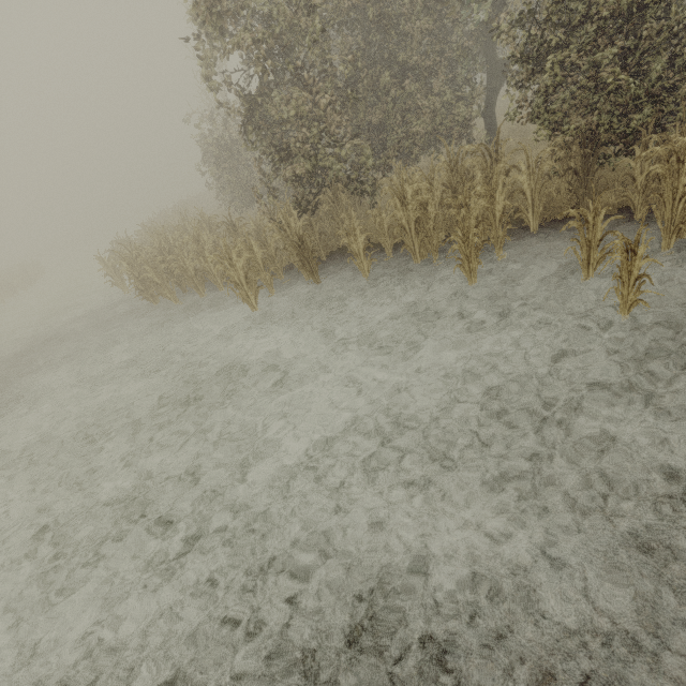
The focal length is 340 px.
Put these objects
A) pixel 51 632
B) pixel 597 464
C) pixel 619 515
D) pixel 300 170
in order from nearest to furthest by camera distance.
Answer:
pixel 619 515 < pixel 597 464 < pixel 51 632 < pixel 300 170

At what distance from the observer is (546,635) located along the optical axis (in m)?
2.36

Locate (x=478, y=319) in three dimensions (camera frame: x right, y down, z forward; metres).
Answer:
(2.14, -0.36, 5.41)

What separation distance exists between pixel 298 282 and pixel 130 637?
7526mm

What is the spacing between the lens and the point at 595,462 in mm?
3146

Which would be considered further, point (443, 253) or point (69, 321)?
point (69, 321)

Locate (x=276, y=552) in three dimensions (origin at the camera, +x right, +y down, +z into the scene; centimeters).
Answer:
(-68, 213, 348)

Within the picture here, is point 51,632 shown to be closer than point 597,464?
No

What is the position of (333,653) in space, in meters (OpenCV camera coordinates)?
(-0.07, 2.42, 2.67)

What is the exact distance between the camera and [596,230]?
4742 mm

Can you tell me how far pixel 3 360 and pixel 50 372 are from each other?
499 centimetres

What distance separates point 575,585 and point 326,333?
4991mm

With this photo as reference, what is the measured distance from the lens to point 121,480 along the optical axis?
203 inches

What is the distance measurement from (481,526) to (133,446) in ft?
18.0

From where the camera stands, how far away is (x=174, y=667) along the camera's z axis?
2.95 m

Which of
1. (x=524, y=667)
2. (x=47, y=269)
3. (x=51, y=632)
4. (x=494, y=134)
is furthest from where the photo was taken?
(x=47, y=269)

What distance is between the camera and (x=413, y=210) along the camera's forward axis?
697 cm

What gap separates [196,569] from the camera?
3.62 metres

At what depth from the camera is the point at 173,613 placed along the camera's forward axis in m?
3.33

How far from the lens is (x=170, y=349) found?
850 centimetres

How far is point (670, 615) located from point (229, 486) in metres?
4.18

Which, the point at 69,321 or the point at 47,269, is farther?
the point at 47,269

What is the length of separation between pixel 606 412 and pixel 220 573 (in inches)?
168
